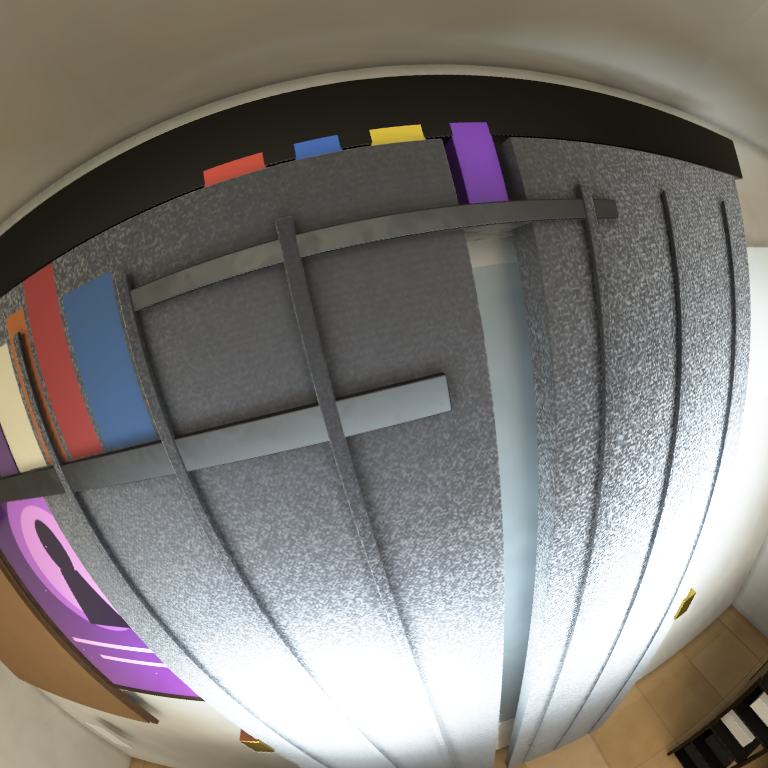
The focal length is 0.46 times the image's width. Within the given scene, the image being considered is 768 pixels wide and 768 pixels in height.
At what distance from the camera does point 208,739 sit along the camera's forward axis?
781 millimetres

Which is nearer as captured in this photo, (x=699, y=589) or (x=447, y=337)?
(x=447, y=337)

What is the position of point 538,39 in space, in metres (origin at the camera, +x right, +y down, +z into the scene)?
(0.237, -0.528, 0.311)

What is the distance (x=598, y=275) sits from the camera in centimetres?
33.6

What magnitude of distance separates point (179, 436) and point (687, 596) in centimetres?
129.0

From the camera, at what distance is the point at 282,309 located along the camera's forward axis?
0.316 metres

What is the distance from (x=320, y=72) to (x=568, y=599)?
0.966 m

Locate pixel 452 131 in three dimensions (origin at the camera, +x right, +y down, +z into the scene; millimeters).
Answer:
(75, -276, 309)

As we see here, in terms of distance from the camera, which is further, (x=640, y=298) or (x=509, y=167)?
(x=640, y=298)

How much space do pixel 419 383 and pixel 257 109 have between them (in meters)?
0.345

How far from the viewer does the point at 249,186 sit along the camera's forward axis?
0.283 metres

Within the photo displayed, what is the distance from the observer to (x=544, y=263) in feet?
1.107

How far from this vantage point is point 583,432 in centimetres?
39.5

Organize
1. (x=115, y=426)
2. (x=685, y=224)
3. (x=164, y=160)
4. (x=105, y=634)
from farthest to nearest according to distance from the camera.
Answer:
(x=105, y=634) > (x=685, y=224) > (x=115, y=426) > (x=164, y=160)

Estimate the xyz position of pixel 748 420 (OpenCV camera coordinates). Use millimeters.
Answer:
(1204, 121, 702)

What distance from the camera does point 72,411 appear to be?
0.305 meters

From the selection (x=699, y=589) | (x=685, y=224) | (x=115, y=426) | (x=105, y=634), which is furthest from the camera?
(x=699, y=589)

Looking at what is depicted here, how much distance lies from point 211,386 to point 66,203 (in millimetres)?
316

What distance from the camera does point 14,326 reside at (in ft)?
0.870

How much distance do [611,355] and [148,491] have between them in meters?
0.581

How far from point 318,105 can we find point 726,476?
1.005 metres

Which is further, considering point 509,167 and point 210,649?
point 210,649

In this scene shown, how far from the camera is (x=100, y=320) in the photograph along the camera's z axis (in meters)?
0.289
